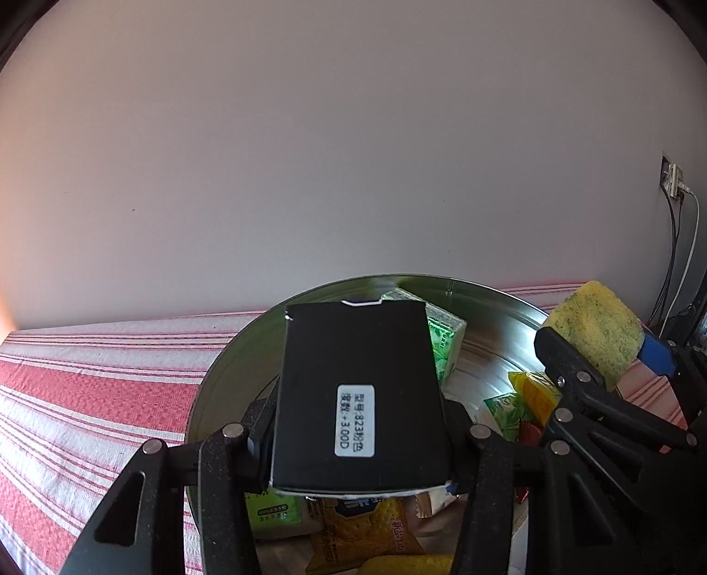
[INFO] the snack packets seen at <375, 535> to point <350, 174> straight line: 0.281 m
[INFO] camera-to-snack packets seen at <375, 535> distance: 0.102 m
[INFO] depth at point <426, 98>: 0.225 m
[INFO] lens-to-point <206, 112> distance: 0.204 m
